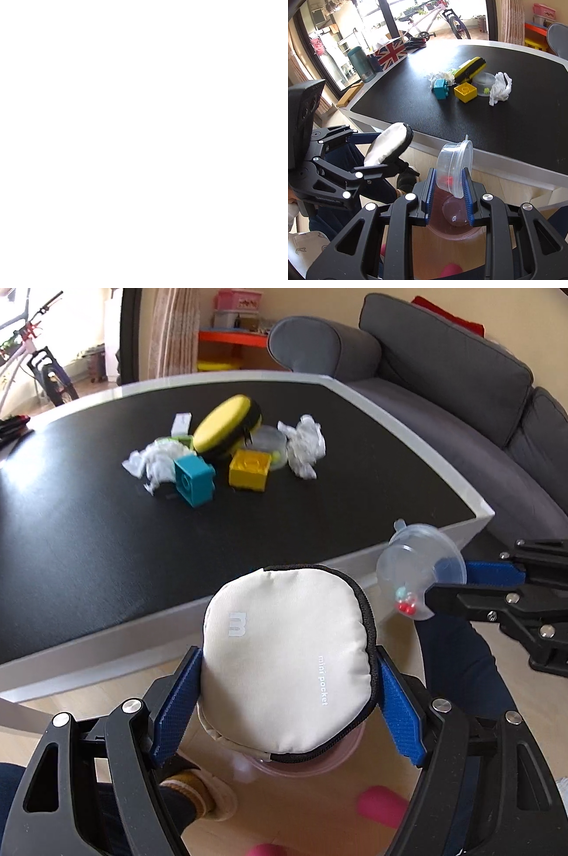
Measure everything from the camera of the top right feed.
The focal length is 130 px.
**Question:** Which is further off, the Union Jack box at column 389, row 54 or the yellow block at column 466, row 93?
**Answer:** the Union Jack box

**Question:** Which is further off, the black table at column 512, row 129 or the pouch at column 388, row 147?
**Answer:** the black table

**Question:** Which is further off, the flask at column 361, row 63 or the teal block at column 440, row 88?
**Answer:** the flask

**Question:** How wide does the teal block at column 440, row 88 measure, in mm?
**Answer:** 29mm

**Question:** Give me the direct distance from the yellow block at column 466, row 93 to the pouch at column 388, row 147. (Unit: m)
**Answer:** 0.168m

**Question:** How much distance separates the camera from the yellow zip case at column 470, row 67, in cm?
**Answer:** 22.0cm

